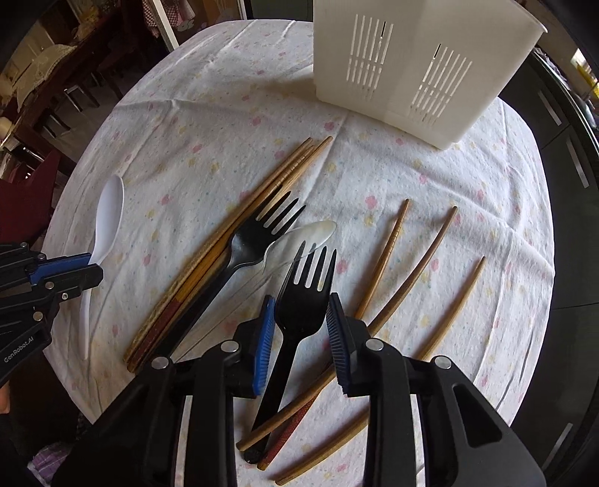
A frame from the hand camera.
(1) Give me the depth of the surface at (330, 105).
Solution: About 176 millimetres
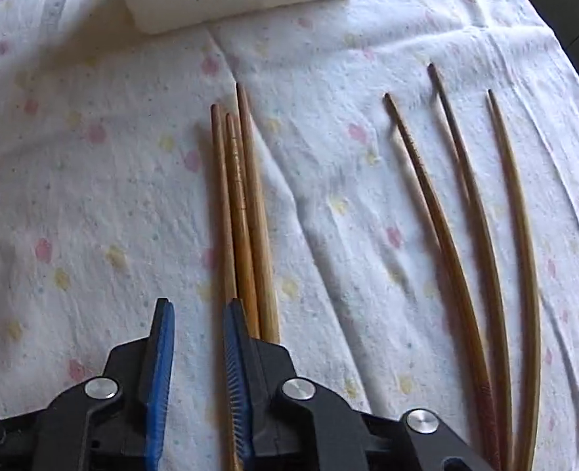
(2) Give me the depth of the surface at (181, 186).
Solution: About 158 millimetres
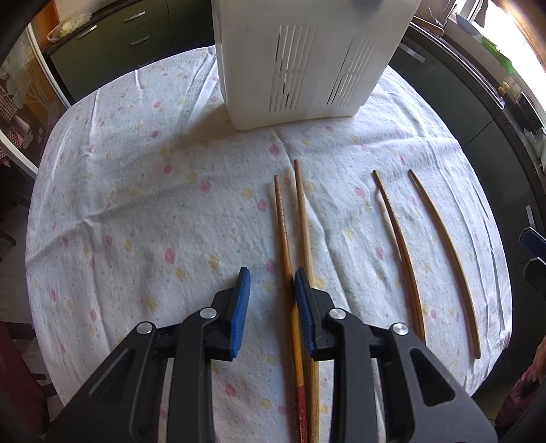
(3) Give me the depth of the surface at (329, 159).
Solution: About 164 millimetres
